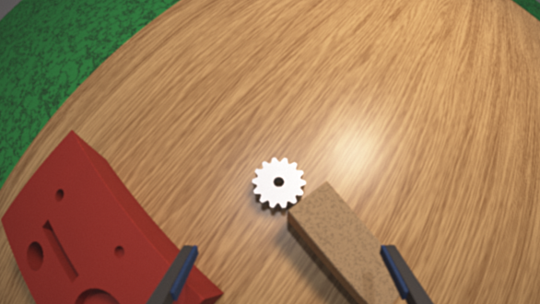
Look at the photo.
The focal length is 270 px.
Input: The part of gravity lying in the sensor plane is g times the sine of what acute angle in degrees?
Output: About 26°
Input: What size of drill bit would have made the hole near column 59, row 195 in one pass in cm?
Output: About 1.1 cm
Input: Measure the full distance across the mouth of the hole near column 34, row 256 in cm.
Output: About 2.4 cm
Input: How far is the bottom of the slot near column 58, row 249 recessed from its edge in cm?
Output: About 1.1 cm
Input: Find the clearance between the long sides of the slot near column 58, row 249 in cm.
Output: About 1.0 cm
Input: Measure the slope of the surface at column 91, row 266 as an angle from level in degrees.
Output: About 0°
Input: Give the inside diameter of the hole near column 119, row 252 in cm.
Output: About 0.9 cm
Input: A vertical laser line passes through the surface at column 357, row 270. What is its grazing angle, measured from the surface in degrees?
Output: About 90°
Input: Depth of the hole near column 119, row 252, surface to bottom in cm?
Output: About 0.6 cm
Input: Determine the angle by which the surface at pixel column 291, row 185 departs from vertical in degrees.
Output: About 90°
